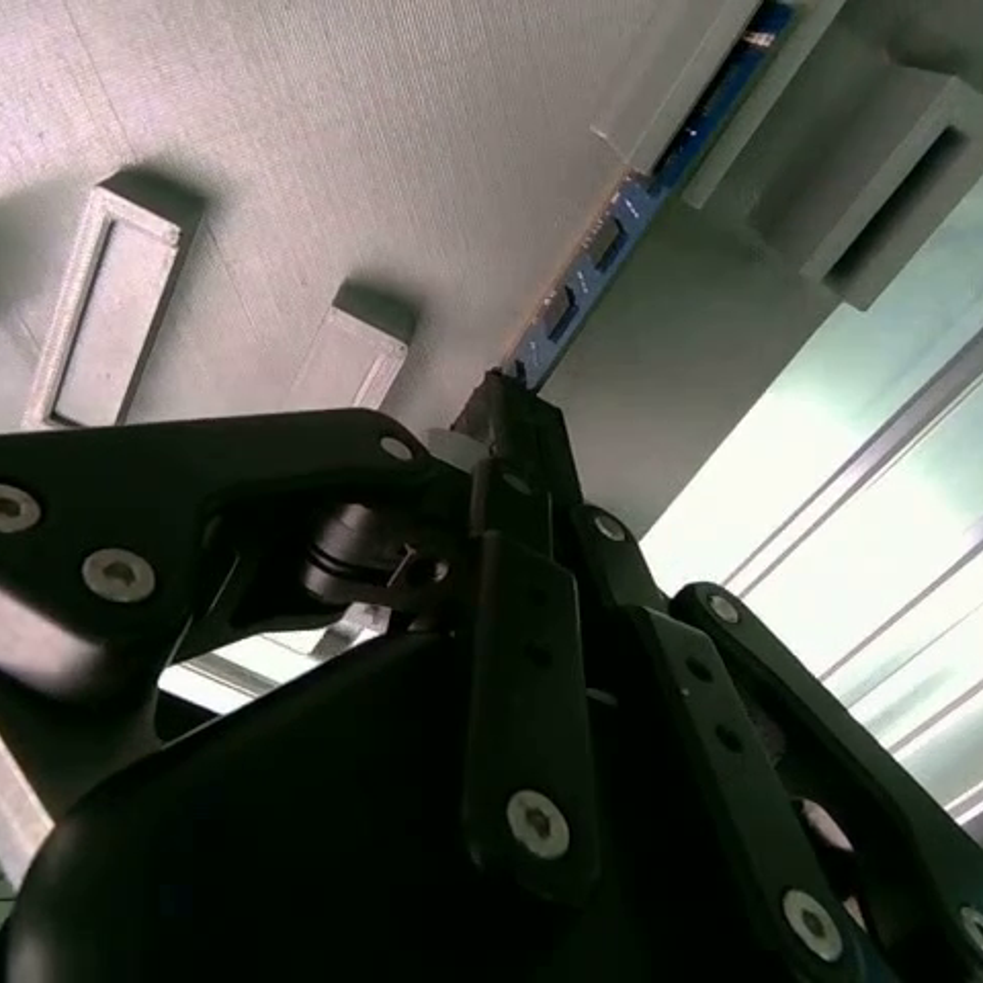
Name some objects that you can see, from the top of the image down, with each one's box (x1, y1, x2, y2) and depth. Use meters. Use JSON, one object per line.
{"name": "gray rectangular block", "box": [23, 174, 201, 428], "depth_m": 0.152}
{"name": "gray rectangular block", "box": [287, 285, 414, 410], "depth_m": 0.160}

